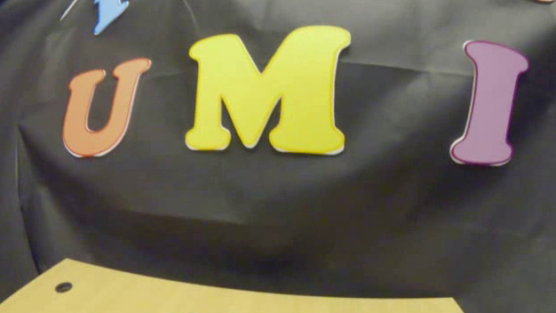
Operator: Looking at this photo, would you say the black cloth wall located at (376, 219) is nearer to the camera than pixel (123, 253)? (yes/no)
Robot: yes
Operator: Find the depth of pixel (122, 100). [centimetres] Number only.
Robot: 65.9
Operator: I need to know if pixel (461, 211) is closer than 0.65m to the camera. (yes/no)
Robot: yes
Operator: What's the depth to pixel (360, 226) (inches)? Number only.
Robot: 21.8
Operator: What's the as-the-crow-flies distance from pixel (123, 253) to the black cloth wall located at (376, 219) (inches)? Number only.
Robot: 26.9
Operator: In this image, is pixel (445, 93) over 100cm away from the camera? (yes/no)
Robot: no
